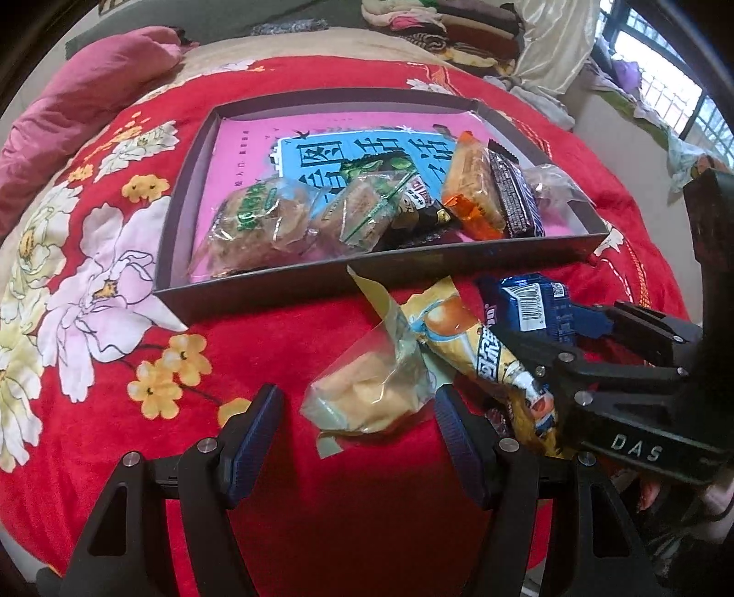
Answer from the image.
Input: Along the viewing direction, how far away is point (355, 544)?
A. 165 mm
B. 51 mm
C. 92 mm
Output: C
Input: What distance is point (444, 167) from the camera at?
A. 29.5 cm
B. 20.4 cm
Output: B
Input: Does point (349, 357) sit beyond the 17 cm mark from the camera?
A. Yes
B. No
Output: B
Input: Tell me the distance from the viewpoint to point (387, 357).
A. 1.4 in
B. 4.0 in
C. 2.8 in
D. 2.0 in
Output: B
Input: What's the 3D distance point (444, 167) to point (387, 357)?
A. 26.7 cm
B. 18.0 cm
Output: B
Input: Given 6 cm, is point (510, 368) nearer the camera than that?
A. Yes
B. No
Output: B
